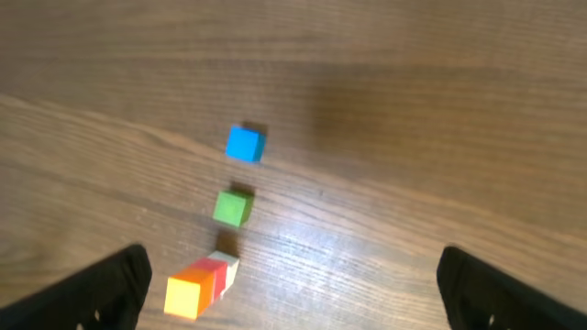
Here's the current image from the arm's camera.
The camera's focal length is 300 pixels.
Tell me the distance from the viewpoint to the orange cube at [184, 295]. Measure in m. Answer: Somewhere near 0.224 m.
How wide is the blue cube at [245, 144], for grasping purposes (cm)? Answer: It measures about 3.6 cm.
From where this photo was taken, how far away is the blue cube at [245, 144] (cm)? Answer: Close to 27.9 cm.
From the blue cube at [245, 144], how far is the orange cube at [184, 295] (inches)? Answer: Just about 5.3 in.
